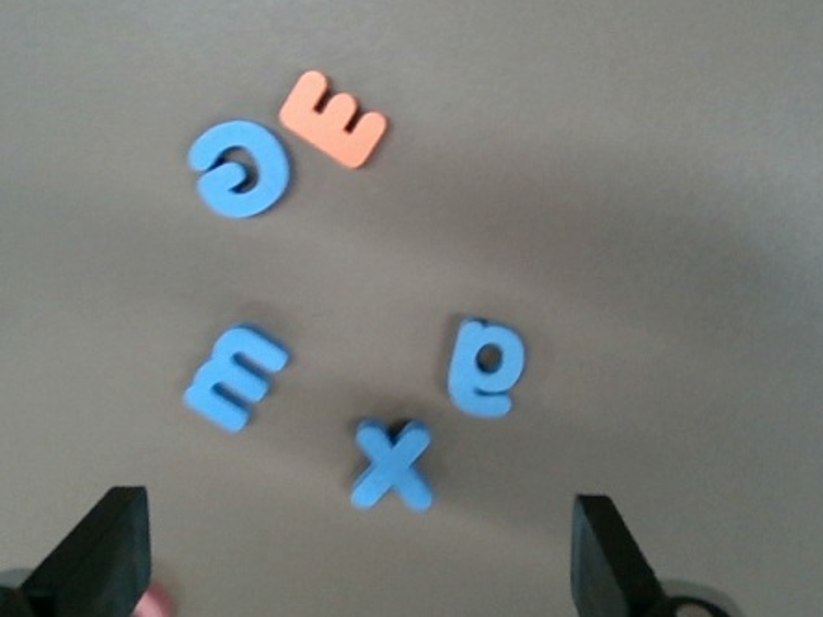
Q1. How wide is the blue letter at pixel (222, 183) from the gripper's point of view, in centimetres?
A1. 3.2cm

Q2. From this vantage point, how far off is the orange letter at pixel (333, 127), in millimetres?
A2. 236mm

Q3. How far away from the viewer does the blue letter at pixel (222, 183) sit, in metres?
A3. 0.242m

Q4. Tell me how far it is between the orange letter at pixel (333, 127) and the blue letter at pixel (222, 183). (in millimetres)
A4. 42mm

